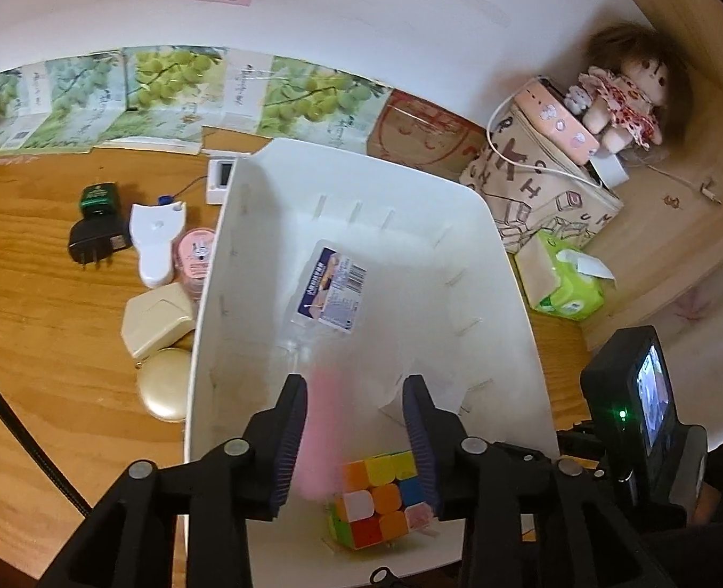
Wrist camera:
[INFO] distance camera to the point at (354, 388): 259 mm.
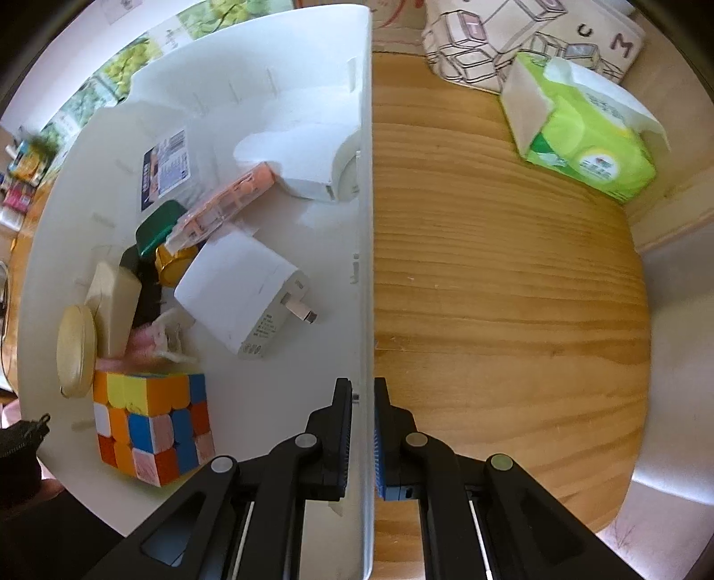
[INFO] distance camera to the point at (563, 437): 177 mm.
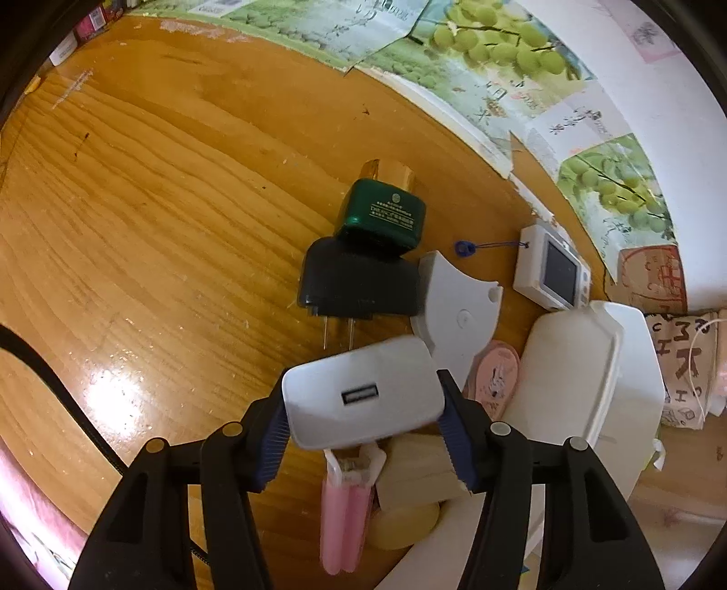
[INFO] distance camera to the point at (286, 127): 145 mm.
